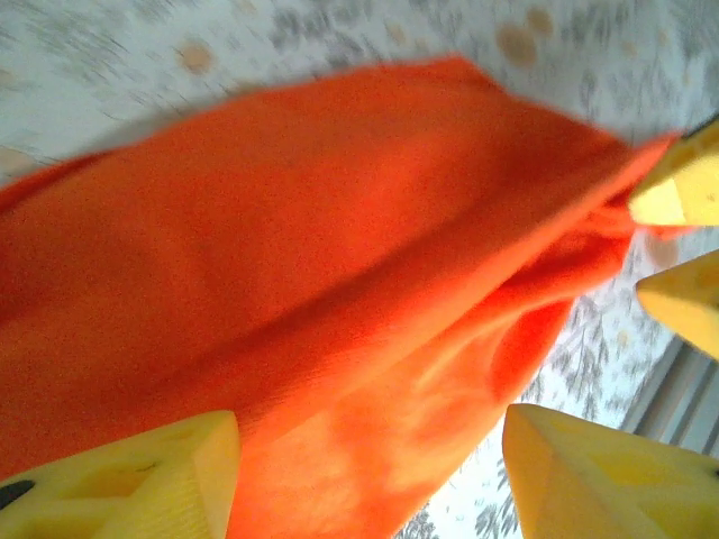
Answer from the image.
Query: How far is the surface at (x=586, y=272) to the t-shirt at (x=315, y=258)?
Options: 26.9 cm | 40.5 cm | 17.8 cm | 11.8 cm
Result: 17.8 cm
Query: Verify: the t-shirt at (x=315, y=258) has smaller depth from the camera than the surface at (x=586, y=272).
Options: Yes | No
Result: Yes
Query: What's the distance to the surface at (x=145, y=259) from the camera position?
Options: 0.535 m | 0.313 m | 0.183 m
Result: 0.183 m
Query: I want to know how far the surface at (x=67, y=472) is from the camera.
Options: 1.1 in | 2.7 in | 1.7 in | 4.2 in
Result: 2.7 in
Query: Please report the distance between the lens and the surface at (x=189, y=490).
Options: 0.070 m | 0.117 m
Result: 0.070 m
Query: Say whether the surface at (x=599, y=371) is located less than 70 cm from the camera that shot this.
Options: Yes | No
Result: Yes
